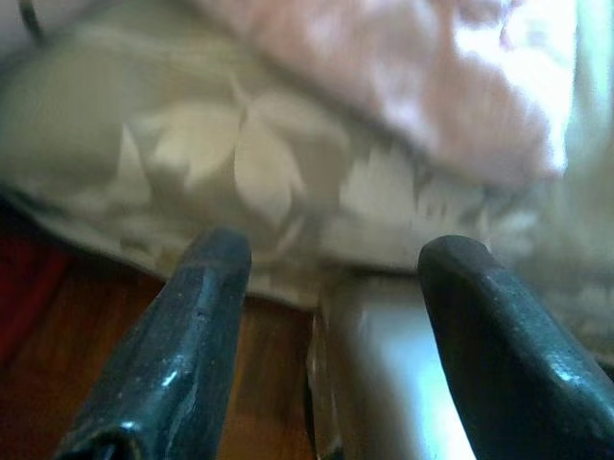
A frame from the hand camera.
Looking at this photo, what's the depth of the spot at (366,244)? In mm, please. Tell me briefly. The spot at (366,244) has a depth from the camera of 189 mm.
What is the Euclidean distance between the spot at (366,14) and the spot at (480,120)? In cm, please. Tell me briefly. Between the spot at (366,14) and the spot at (480,120), the distance is 5.3 cm.
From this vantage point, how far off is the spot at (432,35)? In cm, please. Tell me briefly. The distance between the lens and the spot at (432,35) is 13.0 cm.
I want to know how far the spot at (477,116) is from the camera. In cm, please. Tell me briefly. Seen from the camera, the spot at (477,116) lies at a depth of 13.5 cm.
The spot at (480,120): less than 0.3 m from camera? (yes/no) Yes
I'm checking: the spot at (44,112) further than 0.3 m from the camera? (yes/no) No
